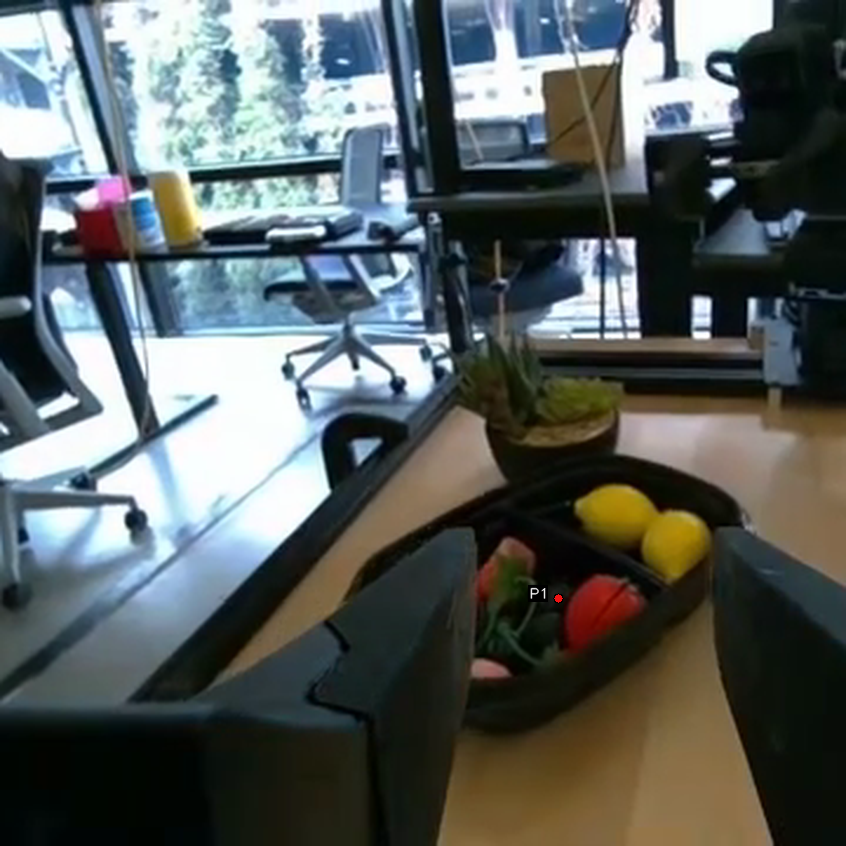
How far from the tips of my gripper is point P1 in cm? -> About 33.6 centimeters from point P1.
